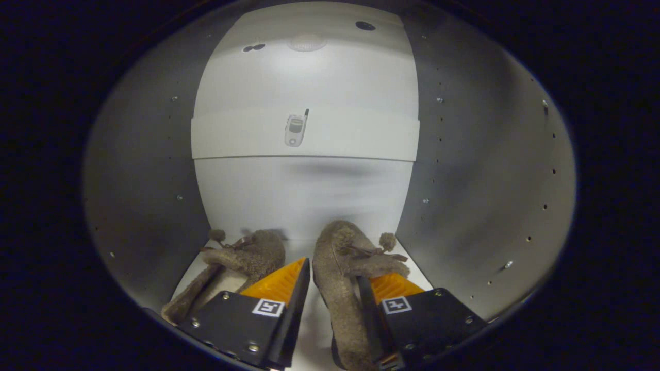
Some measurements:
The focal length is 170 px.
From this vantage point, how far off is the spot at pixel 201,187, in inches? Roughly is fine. ~8 in
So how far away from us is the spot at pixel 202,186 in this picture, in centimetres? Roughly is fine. ~20 cm
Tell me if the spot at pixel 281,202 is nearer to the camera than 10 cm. no
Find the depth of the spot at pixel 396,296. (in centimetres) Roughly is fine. ~7 cm
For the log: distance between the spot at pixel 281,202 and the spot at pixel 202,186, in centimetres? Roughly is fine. ~13 cm
